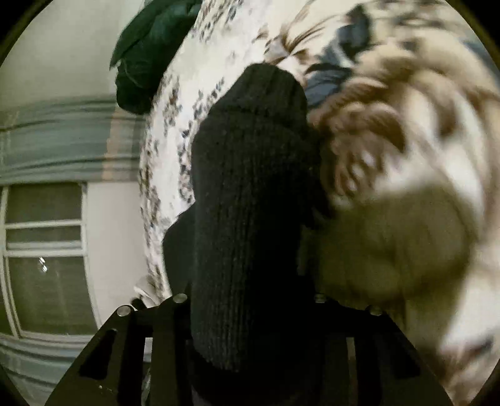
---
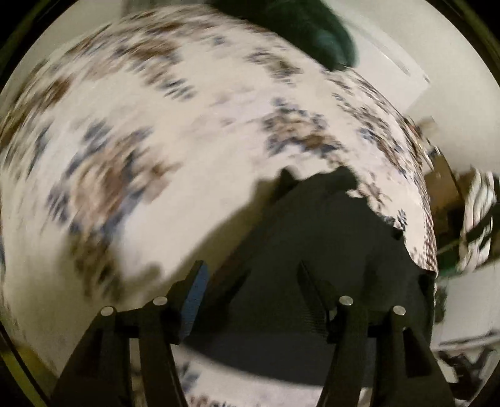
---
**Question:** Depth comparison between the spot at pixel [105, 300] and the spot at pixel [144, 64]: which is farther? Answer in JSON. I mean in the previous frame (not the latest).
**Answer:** {"result": "spot at pixel [105, 300]"}

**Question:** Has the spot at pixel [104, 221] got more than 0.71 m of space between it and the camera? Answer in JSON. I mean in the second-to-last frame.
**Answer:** {"result": true}

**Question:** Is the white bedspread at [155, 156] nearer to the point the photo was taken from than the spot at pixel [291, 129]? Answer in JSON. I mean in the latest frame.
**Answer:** {"result": true}

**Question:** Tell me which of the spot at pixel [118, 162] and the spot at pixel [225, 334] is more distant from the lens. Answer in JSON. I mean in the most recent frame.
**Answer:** {"result": "spot at pixel [118, 162]"}

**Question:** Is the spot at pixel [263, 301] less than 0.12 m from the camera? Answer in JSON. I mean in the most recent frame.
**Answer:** {"result": false}

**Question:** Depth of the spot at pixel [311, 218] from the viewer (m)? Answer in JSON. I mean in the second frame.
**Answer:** {"result_m": 0.25}

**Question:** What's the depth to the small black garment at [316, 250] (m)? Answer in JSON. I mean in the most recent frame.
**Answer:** {"result_m": 0.23}

